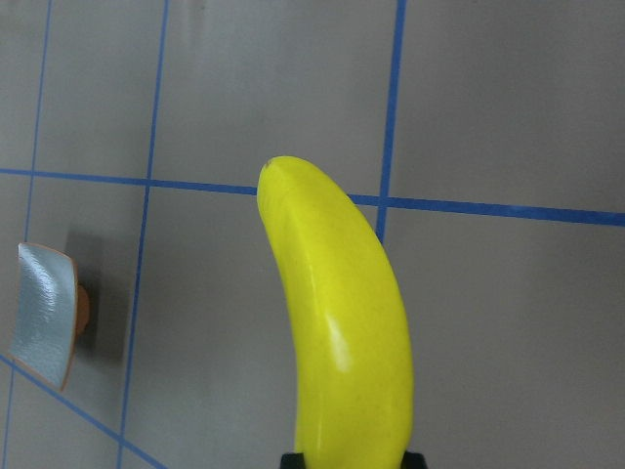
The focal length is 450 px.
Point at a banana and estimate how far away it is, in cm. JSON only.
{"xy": [342, 290], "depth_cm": 15.0}
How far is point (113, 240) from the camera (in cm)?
77.5
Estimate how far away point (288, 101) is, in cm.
56.0
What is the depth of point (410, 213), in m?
0.446
